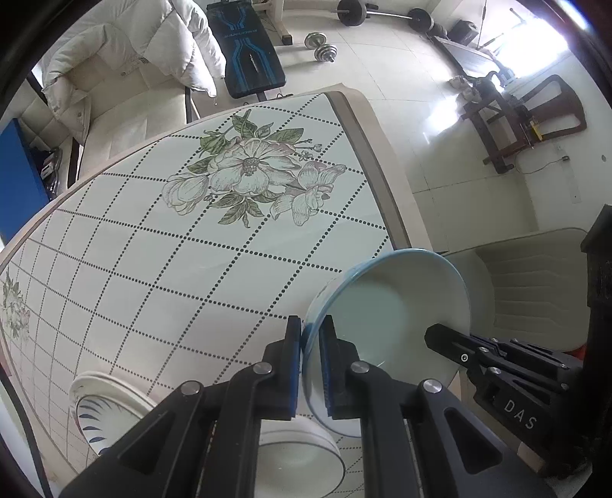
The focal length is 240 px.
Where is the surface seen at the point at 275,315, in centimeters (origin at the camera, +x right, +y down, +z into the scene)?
(-3.1, 5.4, 22.6)

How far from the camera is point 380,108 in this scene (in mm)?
1050

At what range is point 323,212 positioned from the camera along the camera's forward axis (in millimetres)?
237

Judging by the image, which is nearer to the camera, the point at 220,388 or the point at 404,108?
the point at 220,388

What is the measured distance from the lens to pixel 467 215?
110.1cm

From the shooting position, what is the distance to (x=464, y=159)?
3.726ft

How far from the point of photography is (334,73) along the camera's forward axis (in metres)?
1.02

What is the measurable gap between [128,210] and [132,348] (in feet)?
0.51

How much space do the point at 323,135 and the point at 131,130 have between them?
0.64 m

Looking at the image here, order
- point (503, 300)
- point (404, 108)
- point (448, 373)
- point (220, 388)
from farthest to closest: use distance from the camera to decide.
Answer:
point (404, 108)
point (503, 300)
point (448, 373)
point (220, 388)

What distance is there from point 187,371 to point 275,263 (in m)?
0.15

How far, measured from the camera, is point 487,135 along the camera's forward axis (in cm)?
117.9

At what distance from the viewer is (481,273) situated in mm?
603

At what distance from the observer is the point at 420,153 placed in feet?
3.52

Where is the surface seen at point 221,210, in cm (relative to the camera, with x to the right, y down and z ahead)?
(-8.6, -5.0, 22.2)

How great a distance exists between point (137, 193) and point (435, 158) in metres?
1.37

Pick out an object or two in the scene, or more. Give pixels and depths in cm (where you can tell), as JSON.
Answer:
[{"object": "floral table", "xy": [152, 249], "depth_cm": 20.8}, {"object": "blue-rimmed bowl", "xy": [386, 326], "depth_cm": 16.2}, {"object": "white bowl", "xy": [301, 456], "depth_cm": 14.5}, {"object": "blue-patterned plate", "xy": [103, 417]}]

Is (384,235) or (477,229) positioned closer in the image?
(384,235)
